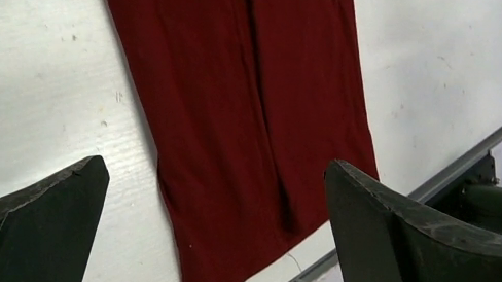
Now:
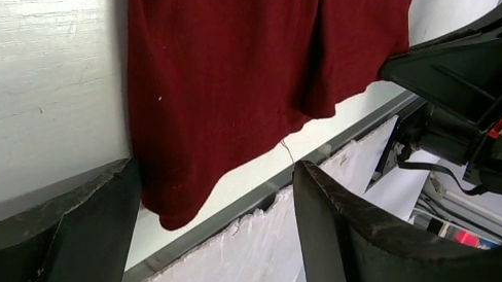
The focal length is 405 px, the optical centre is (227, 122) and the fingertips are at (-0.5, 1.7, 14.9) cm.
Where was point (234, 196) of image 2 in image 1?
out of view
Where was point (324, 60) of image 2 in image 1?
[289, 199]
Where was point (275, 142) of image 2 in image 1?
[277, 256]
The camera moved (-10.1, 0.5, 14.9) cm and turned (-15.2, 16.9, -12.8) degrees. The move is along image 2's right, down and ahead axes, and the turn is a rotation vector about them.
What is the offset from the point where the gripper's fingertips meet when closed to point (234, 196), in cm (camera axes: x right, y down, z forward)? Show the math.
Match in image 1: out of view, so can't triangulate
Depth ≈ 22.2 cm
Right of the camera = (x - centre x) × depth / focal length = (234 - 227) × 22.2 / 405 = 0.4 cm
Down from the camera = (y - centre y) × depth / focal length = (196 - 122) × 22.2 / 405 = 4.1 cm
Offset = (right, down, depth) - fingertips = (0.4, 4.1, 22.2) - (-0.5, 1.7, 14.9) = (0.9, 2.4, 7.3) cm
Would the fingertips close on that exact spot? no
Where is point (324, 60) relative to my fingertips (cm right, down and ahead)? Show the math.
Match in image 1: (289, 199)
Lens distortion: small
Without the rotation = (289, 199) rotated by (15.2, -16.9, 12.8) degrees = (163, 89)
Shift in x = 163 - 324 = -161 px
Pixels from centre = 163 - 227 = -64 px
Depth = (focal length × move right - pixels from centre × move ahead) / shift = (405 × (-10.1) - (-64) × 14.9) / (-161) = (-4090.5 - (-953.6)) / (-161) = -3136.9 / (-161) = 19.5 cm
Right of the camera = (x - centre x) × depth / focal length = (324 - 227) × 19.5 / 405 = 4.7 cm
Down from the camera = (y - centre y) × depth / focal length = (60 - 122) × 19.5 / 405 = -3.0 cm
Offset = (right, down, depth) - fingertips = (4.7, -3.0, 19.5) - (-0.5, 1.7, 14.9) = (5.2, -4.7, 4.6) cm
Would the fingertips close on that exact spot? no
